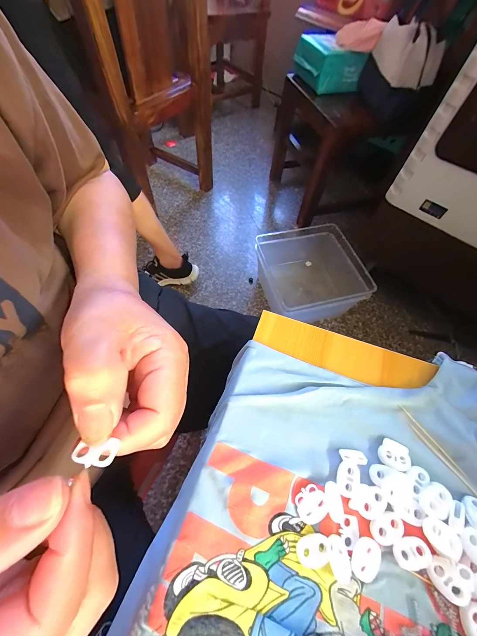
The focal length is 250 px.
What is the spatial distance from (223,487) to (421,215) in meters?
0.813

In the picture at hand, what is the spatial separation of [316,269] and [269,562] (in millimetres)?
928

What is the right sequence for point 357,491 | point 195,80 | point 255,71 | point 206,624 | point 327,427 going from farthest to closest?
1. point 255,71
2. point 195,80
3. point 327,427
4. point 357,491
5. point 206,624

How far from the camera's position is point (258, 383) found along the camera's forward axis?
213 millimetres

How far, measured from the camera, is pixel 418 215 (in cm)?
68.3

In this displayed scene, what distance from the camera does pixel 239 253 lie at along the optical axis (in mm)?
1056

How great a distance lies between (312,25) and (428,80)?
1115 millimetres

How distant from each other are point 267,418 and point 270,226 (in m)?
1.084

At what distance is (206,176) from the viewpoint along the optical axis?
1228 millimetres

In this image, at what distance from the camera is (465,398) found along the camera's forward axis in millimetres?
211

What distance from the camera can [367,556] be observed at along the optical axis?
0.514ft

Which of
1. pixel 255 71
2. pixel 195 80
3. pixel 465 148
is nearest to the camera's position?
pixel 465 148

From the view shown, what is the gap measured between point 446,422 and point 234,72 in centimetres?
278.9

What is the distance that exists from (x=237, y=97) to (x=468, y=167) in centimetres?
217.0

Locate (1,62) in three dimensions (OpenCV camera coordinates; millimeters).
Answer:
(-140, -151, 148)

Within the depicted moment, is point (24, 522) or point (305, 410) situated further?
point (305, 410)

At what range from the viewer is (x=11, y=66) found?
153mm

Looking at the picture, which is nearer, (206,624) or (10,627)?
(10,627)

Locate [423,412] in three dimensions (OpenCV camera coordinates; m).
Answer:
(0.151, 0.077, 0.205)

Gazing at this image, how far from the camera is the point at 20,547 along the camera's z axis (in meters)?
0.085

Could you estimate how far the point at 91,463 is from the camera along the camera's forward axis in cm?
10.5

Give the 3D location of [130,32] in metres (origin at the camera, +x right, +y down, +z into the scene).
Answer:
(-0.307, -0.809, 0.710)

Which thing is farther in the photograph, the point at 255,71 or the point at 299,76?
the point at 255,71
